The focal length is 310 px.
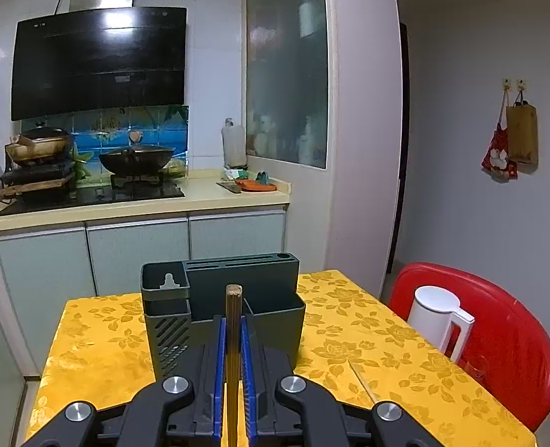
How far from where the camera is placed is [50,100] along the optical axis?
104.0 cm

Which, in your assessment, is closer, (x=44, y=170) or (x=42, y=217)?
(x=42, y=217)

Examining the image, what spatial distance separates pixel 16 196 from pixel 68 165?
33.4 centimetres

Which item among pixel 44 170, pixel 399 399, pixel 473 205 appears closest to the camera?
pixel 399 399

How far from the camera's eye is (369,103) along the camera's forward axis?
3.068 feet

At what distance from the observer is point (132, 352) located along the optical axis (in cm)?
42.5

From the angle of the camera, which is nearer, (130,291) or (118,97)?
(130,291)

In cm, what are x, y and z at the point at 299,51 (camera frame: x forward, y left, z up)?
(103.1, -11.0, 64.4)

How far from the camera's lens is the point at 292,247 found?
1.21 metres

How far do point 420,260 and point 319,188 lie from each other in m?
1.60

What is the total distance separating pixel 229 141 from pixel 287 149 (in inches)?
16.52

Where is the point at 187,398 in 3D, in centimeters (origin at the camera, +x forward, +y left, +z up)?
(6.6, 2.1, -4.3)

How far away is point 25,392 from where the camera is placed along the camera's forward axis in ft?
2.78

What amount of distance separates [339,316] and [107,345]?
435mm

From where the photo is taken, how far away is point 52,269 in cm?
86.6

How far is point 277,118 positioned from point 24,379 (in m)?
1.61

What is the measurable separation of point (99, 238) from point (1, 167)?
2.647 feet

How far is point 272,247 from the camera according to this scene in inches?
48.70

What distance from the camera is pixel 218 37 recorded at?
4.688ft

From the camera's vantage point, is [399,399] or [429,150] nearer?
[399,399]

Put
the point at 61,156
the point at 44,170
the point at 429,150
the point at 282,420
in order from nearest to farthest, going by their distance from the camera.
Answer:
the point at 282,420 → the point at 44,170 → the point at 61,156 → the point at 429,150

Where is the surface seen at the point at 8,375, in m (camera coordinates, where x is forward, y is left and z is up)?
(0.751, 1.018, -0.580)

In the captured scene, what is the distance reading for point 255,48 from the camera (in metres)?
1.38
